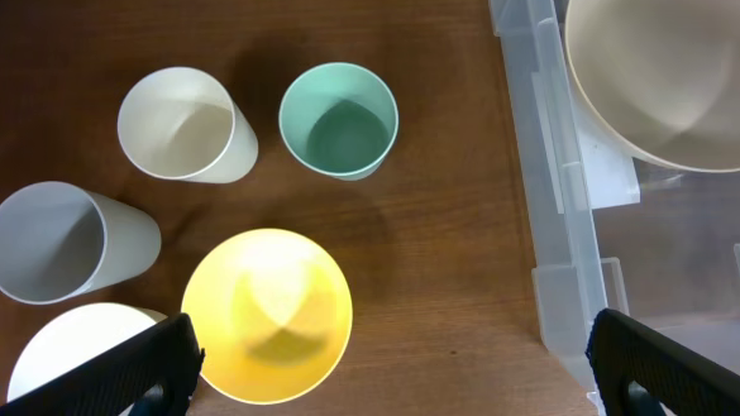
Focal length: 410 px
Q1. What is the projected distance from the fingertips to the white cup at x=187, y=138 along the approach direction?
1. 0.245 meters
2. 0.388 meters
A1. 1

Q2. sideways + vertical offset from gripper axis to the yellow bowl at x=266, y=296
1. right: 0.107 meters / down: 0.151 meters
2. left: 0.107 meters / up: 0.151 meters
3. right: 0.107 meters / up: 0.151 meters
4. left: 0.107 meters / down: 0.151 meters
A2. 4

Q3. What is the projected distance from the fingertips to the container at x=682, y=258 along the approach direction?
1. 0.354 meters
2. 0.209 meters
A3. 2

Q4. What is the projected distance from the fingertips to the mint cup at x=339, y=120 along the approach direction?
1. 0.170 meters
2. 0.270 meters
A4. 2

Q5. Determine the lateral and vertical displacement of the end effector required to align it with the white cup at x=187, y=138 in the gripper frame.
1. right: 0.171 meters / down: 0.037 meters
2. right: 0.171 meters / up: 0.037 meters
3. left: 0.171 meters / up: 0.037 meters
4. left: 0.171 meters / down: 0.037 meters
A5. 4

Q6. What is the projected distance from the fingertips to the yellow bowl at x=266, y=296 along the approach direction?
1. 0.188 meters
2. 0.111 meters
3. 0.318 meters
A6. 1

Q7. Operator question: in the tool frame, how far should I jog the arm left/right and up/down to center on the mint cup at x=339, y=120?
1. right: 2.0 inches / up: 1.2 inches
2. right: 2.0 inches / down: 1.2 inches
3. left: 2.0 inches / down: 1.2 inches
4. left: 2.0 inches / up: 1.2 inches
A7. 3

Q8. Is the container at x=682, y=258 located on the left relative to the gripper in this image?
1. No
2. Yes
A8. 1

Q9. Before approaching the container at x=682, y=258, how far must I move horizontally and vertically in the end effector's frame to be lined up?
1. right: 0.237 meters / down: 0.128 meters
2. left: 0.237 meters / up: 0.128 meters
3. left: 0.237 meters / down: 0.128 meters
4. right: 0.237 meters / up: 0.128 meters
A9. 1

